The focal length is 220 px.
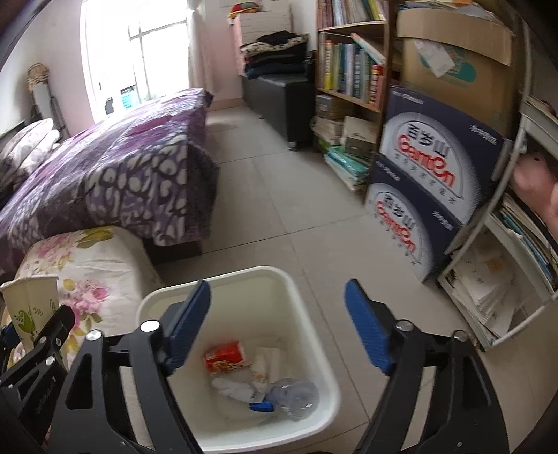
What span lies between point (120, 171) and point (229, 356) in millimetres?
478

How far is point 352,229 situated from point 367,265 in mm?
151

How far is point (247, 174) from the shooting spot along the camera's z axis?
980mm

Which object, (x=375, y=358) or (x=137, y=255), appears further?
(x=137, y=255)

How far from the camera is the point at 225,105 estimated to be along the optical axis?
6.611 ft

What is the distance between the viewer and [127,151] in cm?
42.9

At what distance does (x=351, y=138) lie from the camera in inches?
26.99

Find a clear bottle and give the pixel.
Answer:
(296, 393)

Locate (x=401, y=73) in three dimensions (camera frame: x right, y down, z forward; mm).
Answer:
(355, -449, 429)

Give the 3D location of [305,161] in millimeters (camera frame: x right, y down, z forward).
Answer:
(132, -338, 1048)

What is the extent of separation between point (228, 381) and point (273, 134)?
1.356 meters

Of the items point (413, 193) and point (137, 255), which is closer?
point (137, 255)

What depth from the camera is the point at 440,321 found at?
17.20 inches

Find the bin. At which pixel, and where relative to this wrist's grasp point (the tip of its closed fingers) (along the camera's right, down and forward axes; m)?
(296,297), offset (0.021, 0.049, 0.128)

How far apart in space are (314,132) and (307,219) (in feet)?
1.744

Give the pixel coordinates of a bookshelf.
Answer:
(352, 70)

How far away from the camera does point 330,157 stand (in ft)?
2.776

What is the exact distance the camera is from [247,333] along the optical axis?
379 millimetres

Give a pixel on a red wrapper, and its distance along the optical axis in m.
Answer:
[227, 356], 0.386 m

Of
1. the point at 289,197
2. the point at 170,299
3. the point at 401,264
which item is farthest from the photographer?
the point at 289,197

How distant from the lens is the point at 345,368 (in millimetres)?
399
